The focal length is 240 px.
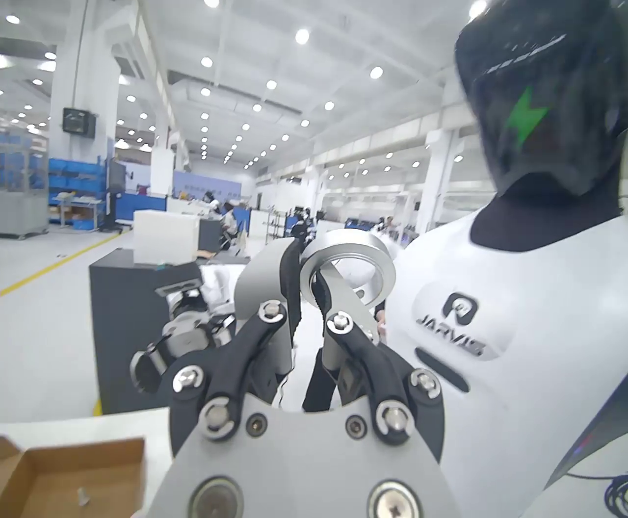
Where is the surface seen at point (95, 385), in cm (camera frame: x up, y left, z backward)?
(-82.8, 142.0, -148.0)

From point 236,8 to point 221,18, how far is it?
461 mm

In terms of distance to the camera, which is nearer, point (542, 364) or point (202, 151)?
point (542, 364)

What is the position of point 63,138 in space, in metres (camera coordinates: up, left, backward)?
(2.574, 5.024, -4.430)

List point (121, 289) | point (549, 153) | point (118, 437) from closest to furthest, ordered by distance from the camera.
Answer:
point (549, 153), point (118, 437), point (121, 289)

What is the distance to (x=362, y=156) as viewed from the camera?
7.315m

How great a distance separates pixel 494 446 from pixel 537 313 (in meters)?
0.133

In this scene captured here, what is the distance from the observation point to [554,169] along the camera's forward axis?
22.8 cm

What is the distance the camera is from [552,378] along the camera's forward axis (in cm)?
17.6

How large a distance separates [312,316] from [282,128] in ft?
21.815

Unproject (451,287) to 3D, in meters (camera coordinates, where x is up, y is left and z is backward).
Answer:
(-0.027, -0.159, -0.252)

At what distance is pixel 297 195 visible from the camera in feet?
24.002

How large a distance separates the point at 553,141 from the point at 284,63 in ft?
21.128

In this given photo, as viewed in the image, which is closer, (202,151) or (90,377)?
(90,377)

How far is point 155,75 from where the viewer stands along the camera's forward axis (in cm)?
539.4

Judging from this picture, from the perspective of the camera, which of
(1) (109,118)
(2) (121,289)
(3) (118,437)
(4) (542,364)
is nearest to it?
(4) (542,364)

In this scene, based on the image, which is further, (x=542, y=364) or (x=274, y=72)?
(x=274, y=72)

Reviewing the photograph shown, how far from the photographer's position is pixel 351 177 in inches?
297.63

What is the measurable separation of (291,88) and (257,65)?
3.170 ft

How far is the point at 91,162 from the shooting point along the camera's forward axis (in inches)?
196.93

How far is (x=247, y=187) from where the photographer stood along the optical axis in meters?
7.364

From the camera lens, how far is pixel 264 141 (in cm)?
741.8

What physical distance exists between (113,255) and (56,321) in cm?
174.3
